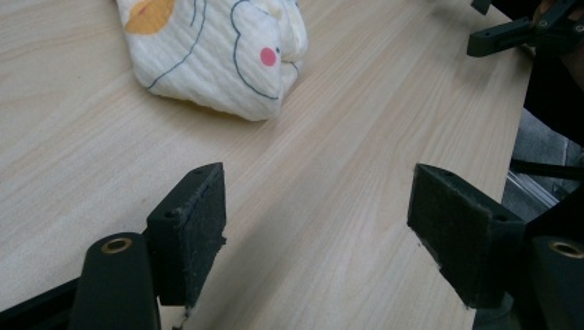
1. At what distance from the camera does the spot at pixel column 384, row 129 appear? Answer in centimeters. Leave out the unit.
20.6
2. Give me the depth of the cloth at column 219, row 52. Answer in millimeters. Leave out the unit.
140
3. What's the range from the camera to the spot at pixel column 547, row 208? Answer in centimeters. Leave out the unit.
117.3
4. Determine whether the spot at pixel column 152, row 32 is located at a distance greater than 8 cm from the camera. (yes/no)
yes
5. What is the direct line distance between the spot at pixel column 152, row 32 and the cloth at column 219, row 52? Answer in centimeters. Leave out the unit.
3.8
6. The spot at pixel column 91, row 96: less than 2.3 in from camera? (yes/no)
no
